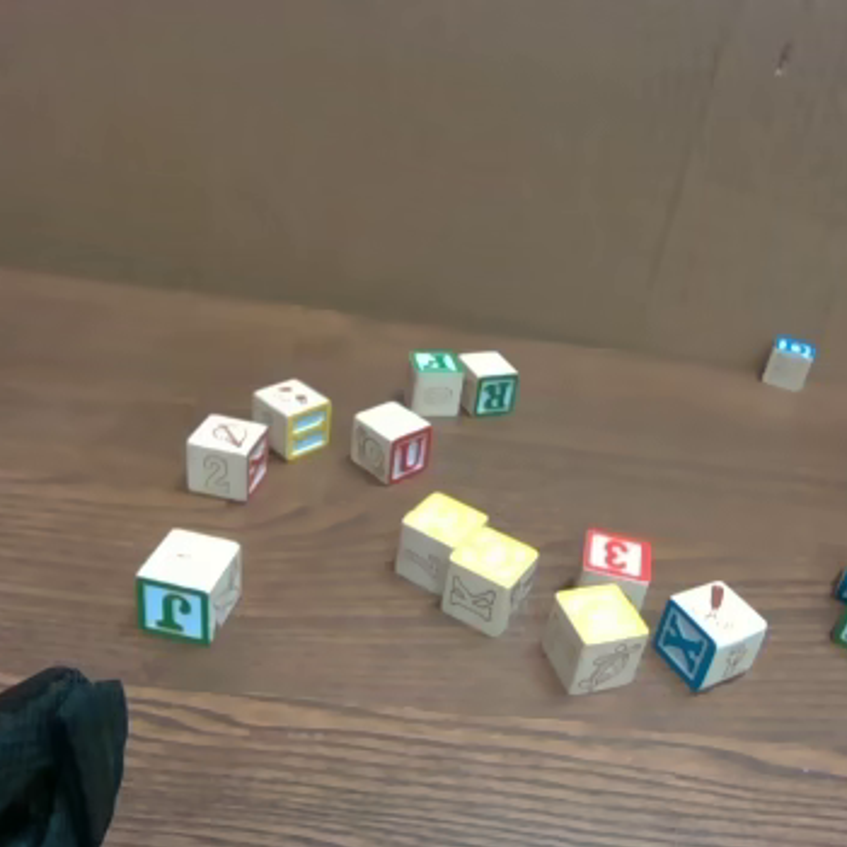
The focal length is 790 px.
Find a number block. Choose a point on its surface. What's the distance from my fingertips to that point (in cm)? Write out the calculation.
Where the fingertips would meet: at (476, 716), depth: about 9.5 cm
Number block: at (187, 577), depth: about 30.0 cm
Forward = object depth - fingertip depth = 30.0 - 9.5 = 20.5 cm
Right of the fingertips: about -11.2 cm
Down from the fingertips: about 2.0 cm
Distance = sqrt(forward^2 + right^2 + down^2) = sqrt(20.5^2 + (-11.2)^2 + 2.0^2) = 23.4 cm
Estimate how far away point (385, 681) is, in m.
0.310
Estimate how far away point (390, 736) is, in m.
0.288
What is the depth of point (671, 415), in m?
0.550
